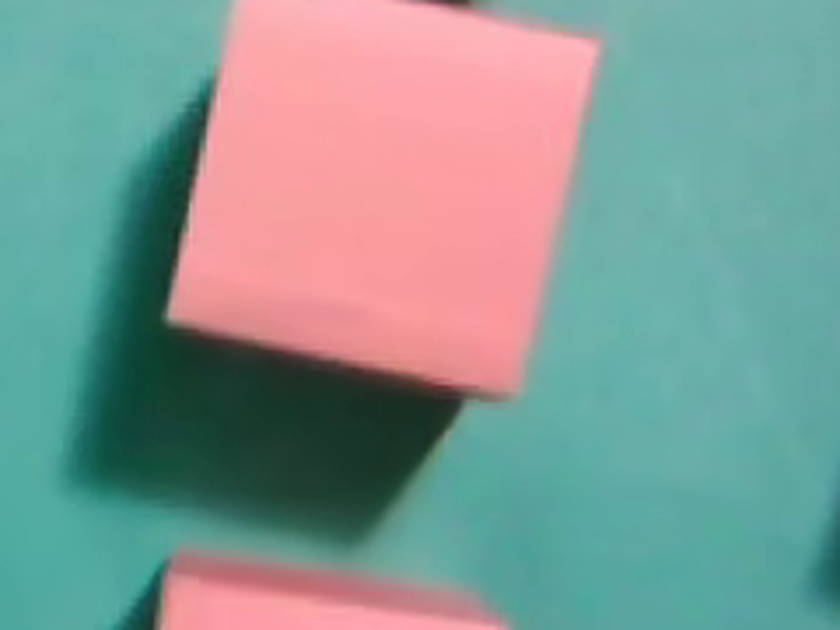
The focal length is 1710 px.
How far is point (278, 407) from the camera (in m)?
0.173
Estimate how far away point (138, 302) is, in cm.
17.3
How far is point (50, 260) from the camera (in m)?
0.173
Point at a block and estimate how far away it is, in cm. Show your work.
Pixel: (383, 190)
Opposite edges: (341, 362), (423, 4)
Apparent size = √((423 - 341)² + (362 - 4)²) = 367 px
True size ≈ 3.1 cm
Depth = focal length · true size / apparent size = 1710 · 3.1 / 367 = 14.4 cm
